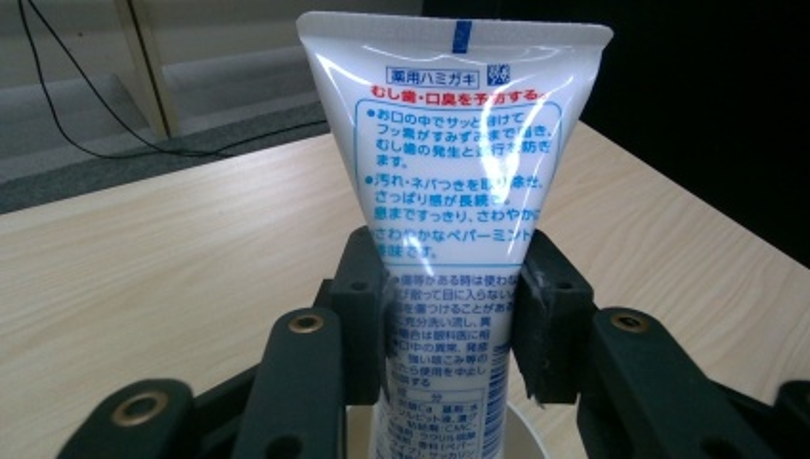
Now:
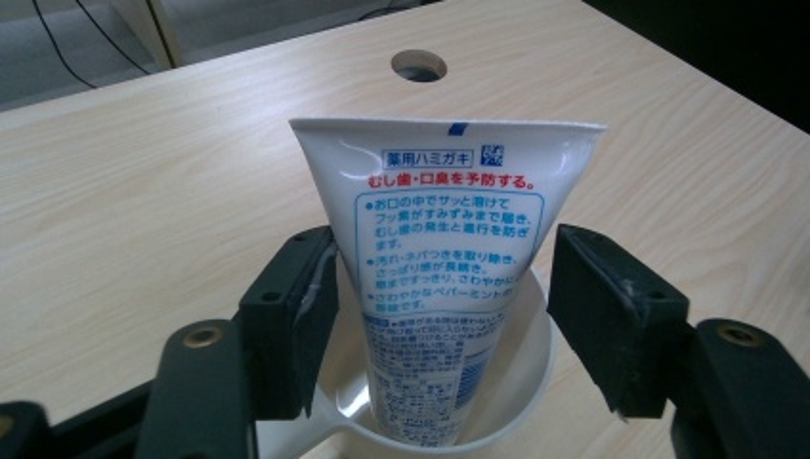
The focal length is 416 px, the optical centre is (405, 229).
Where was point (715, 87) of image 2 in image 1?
[688, 197]
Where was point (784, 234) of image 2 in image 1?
[765, 352]
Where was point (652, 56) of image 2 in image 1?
[629, 166]
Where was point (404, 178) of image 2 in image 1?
moved
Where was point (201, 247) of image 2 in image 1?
[197, 367]
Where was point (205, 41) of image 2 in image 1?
[201, 109]
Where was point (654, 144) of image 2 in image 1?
[637, 255]
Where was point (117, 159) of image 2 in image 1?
[116, 267]
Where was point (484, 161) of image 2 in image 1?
moved
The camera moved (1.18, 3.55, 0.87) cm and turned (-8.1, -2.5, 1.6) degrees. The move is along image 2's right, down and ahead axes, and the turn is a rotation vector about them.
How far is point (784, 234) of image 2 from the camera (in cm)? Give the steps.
Match in image 1: (765, 352)
Lens distortion: small
Without the rotation = (765, 352) rotated by (8.1, 2.5, -1.6) degrees = (789, 283)
Parallax in y = 283 - 234 = 49 px
Pixels from centre = 283 - 229 = 54 px
Depth = (focal length · move down - pixels from centre · move ahead) / parallax = (416 · 3.55 - 54 · 0.87) / 49 = (1476.8 - 46.98) / 49 = 1429.82 / 49 = 29.2 cm
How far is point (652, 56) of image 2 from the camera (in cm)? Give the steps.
Match in image 1: (629, 166)
Lens distortion: small
Without the rotation = (629, 166) rotated by (8.1, 2.5, -1.6) degrees = (658, 95)
Parallax in y = 95 - 56 = 39 px
Pixels from centre = 95 - 229 = -134 px
Depth = (focal length · move down - pixels from centre · move ahead) / parallax = (416 · 3.55 - (-134) · 0.87) / 39 = (1476.8 - (-116.58)) / 39 = 1593.38 / 39 = 40.9 cm
